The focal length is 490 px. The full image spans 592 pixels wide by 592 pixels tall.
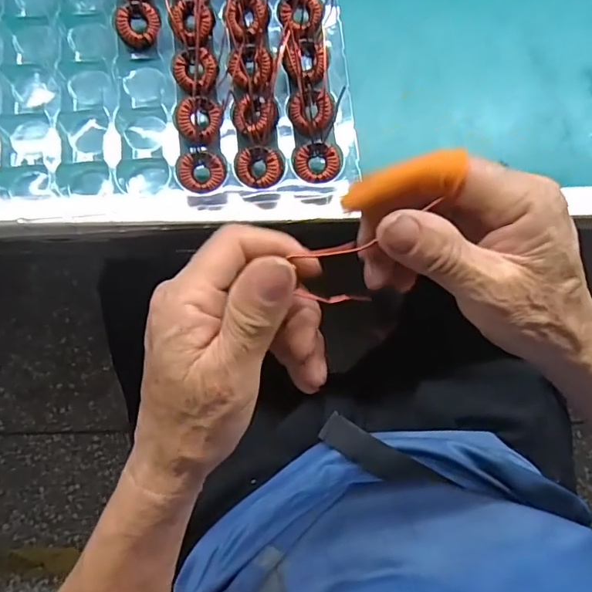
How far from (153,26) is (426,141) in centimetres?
18.7

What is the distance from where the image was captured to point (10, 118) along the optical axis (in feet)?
0.976

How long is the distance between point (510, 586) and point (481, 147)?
25.7cm

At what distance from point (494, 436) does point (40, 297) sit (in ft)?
2.998

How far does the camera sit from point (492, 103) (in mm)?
326

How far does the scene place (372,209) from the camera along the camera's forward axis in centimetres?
21.5

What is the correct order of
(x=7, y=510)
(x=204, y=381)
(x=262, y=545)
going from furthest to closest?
(x=7, y=510) > (x=262, y=545) > (x=204, y=381)

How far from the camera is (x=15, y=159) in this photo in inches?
11.32

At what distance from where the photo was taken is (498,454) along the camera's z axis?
0.378m

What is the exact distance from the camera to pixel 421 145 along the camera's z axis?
31.7 cm

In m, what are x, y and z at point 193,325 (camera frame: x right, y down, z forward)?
(-0.042, 0.012, 0.201)

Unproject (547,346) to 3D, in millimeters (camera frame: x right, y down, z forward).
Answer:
(112, 23, 221)

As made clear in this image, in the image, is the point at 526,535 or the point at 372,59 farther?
the point at 372,59

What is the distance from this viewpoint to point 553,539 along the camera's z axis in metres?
0.285

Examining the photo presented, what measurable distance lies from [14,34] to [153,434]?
27.0 cm

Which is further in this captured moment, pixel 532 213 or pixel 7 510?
pixel 7 510

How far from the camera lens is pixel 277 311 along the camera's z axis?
0.189m

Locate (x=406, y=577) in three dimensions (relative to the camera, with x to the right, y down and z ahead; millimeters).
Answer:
(68, 173, 303)

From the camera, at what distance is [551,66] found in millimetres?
332

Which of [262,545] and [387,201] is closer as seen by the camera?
[387,201]

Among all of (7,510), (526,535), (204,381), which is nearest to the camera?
(204,381)

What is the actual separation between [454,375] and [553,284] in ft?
0.740

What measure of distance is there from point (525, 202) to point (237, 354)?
0.433 feet
